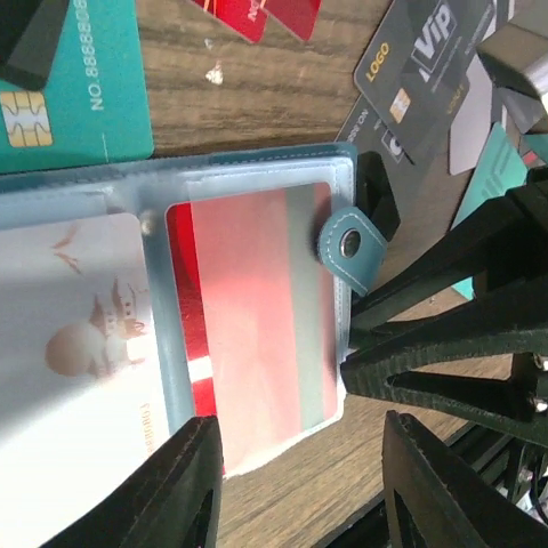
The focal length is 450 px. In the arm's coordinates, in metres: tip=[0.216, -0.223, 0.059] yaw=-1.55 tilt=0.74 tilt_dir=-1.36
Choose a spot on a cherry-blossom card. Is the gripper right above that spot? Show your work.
Cherry-blossom card: at (48, 411)
Going straight down, the gripper lands at: (198, 366)
Gap right in the picture: about -0.038 m
Gap up in the picture: about 0.003 m
Picture right, in the arm's axes = (cos(yaw), sin(yaw)) = (cos(-1.55), sin(-1.55)) = (0.021, -1.000)
Picture up, in the arm's axes = (-sin(yaw), cos(yaw)) = (1.000, 0.021)
Move = gap right * picture right + gap up * picture up = -0.038 * (0.021, -1.000) + 0.003 * (1.000, 0.021) = (0.002, 0.038) m
Goal = tip + move = (0.216, -0.223) + (0.002, 0.038) = (0.218, -0.185) m
Distance to move = sqrt(0.002^2 + 0.038^2) = 0.038 m
Lined up (within 0.02 m)? 0.038 >= 0.02, so no
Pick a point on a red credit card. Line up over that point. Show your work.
Red credit card: at (241, 17)
Going straight down, the gripper lands at: (198, 366)
Gap right in the picture: about 0.026 m
Gap up in the picture: about 0.093 m
Picture right, in the arm's axes = (cos(yaw), sin(yaw)) = (cos(-1.55), sin(-1.55)) = (0.021, -1.000)
Picture up, in the arm's axes = (-sin(yaw), cos(yaw)) = (1.000, 0.021)
Move = gap right * picture right + gap up * picture up = 0.026 * (0.021, -1.000) + 0.093 * (1.000, 0.021) = (0.094, -0.024) m
Goal = tip + move = (0.216, -0.223) + (0.094, -0.024) = (0.310, -0.247) m
Distance to move = sqrt(0.094^2 + (-0.024)^2) = 0.097 m
Already lined up (within 0.02 m)? 0.097 >= 0.02, so no
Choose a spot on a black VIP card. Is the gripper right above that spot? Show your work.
Black VIP card: at (413, 65)
Going straight down, the gripper lands at: (198, 366)
Gap right in the picture: about 0.108 m
Gap up in the picture: about 0.089 m
Picture right, in the arm's axes = (cos(yaw), sin(yaw)) = (cos(-1.55), sin(-1.55)) = (0.021, -1.000)
Picture up, in the arm's axes = (-sin(yaw), cos(yaw)) = (1.000, 0.021)
Move = gap right * picture right + gap up * picture up = 0.108 * (0.021, -1.000) + 0.089 * (1.000, 0.021) = (0.091, -0.106) m
Goal = tip + move = (0.216, -0.223) + (0.091, -0.106) = (0.307, -0.329) m
Distance to move = sqrt(0.091^2 + (-0.106)^2) = 0.140 m
Lined up (within 0.02 m)? 0.140 >= 0.02, so no
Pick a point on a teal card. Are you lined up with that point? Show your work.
Teal card: at (499, 171)
Going straight down, the gripper lands at: (198, 366)
Gap right in the picture: about 0.192 m
Gap up in the picture: about 0.043 m
Picture right, in the arm's axes = (cos(yaw), sin(yaw)) = (cos(-1.55), sin(-1.55)) = (0.021, -1.000)
Picture up, in the arm's axes = (-sin(yaw), cos(yaw)) = (1.000, 0.021)
Move = gap right * picture right + gap up * picture up = 0.192 * (0.021, -1.000) + 0.043 * (1.000, 0.021) = (0.047, -0.191) m
Goal = tip + move = (0.216, -0.223) + (0.047, -0.191) = (0.263, -0.414) m
Distance to move = sqrt(0.047^2 + (-0.191)^2) = 0.197 m
Lined up (within 0.02 m)? 0.197 >= 0.02, so no
